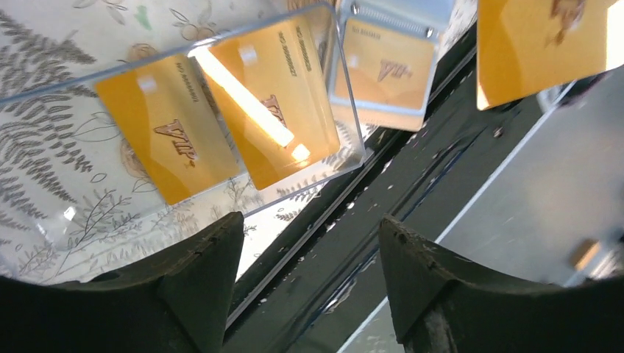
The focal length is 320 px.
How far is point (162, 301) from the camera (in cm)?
7.0
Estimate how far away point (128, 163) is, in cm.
20.0
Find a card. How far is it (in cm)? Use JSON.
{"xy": [152, 98], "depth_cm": 19.3}
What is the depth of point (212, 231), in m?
0.115
